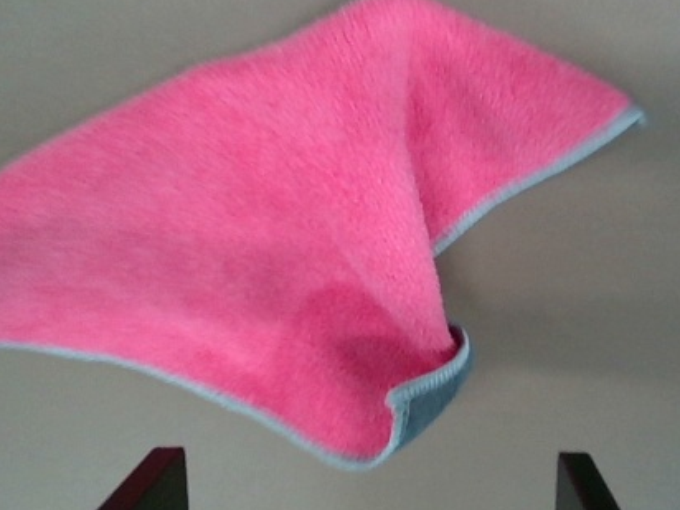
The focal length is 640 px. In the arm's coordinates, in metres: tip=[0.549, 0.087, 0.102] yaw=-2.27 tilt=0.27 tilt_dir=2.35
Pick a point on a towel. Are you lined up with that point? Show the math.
Towel: at (230, 236)
Spot straight below the gripper: (394, 300)
Gap right in the image ≈ -0.064 m
Gap up in the image ≈ 0.023 m
Image right, in the arm's axes = (cos(yaw), sin(yaw)) = (cos(-2.27), sin(-2.27)) = (-0.644, -0.765)
Image up, in the arm's axes = (-sin(yaw), cos(yaw)) = (0.765, -0.644)
Move = gap right × image right + gap up × image up = -0.064 × (-0.644, -0.765) + 0.023 × (0.765, -0.644) = (0.059, 0.034) m
New position = tip + move = (0.549, 0.087) + (0.059, 0.034) = (0.608, 0.121) m
Distance to move = √(0.059² + 0.034²) = 0.068 m
Lined up (within 0.02 m)? 0.068 ≥ 0.02, so no
